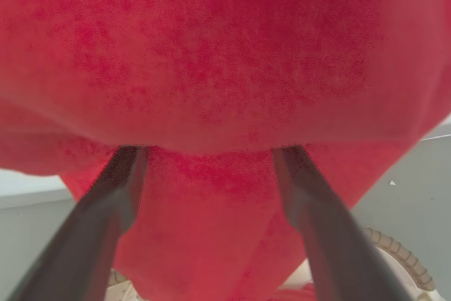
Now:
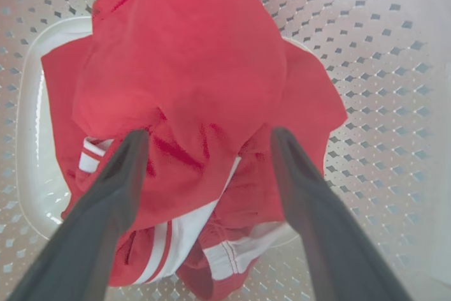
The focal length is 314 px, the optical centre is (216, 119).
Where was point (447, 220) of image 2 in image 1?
out of view
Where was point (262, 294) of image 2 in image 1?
out of view
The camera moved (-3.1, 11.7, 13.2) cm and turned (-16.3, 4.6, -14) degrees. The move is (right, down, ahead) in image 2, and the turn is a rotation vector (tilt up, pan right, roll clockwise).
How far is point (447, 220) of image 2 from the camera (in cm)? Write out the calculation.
Match in image 1: out of view, so can't triangulate
Estimated depth ≈ 16.9 cm
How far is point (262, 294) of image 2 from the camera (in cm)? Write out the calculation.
Match in image 1: out of view, so can't triangulate
Estimated depth ≈ 22.0 cm
